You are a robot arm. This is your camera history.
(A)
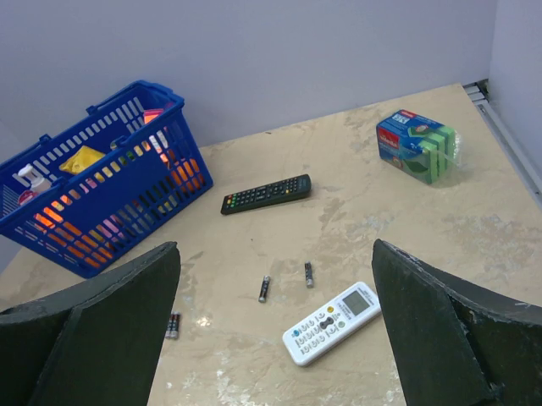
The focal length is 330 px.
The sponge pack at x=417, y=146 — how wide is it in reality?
around 9.3 centimetres
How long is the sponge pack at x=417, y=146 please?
around 14.4 centimetres
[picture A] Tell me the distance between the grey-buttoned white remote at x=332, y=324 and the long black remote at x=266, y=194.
around 29.2 centimetres
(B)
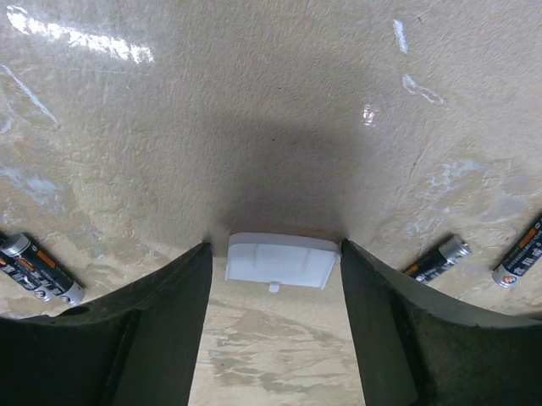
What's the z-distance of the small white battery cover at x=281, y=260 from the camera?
around 14.5 centimetres
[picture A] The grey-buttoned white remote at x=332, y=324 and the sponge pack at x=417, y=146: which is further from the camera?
the sponge pack
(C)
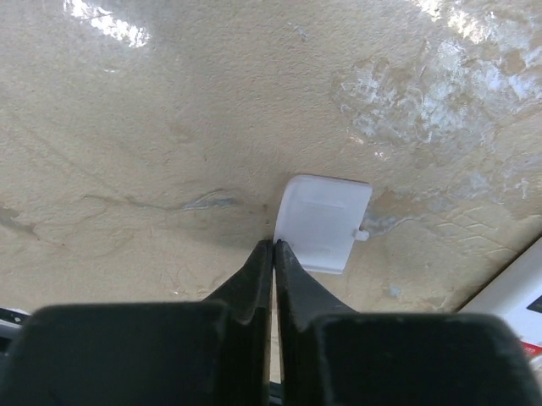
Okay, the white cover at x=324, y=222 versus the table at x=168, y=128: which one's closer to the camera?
the table
